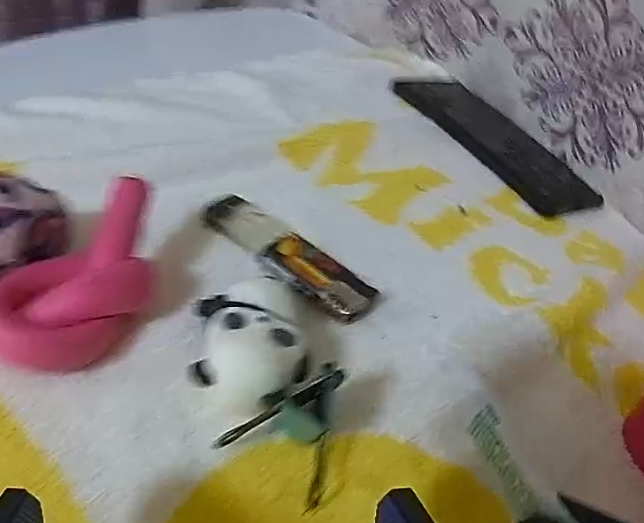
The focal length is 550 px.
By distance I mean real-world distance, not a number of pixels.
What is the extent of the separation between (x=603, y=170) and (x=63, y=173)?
34.9cm

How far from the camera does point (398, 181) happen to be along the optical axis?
29.7 cm

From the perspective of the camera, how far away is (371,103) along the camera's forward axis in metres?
0.371

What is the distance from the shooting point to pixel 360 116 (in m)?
0.352

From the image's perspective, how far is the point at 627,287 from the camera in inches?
11.02

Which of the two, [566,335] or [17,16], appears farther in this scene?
[17,16]

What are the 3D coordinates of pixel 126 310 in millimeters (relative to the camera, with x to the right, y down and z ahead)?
(-65, 16, 173)

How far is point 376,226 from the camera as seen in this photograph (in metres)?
0.261

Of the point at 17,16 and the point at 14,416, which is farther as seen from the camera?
the point at 17,16

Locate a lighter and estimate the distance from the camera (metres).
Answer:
(297, 267), 0.212 metres

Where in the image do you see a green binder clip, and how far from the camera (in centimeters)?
(302, 409), 15.8 centimeters

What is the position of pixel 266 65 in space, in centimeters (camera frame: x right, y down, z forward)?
(-3.6, -15.1, 39.7)

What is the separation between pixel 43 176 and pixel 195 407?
0.498ft

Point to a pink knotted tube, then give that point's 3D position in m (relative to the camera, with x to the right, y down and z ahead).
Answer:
[68,303], at (-0.081, 0.012, 0.162)

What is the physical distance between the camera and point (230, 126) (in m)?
0.306

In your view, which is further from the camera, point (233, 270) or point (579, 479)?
point (233, 270)

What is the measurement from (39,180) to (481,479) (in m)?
0.232

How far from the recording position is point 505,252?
0.271m

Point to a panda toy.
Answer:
(245,337)

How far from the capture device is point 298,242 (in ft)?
0.732

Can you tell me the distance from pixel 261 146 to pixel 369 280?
0.357ft
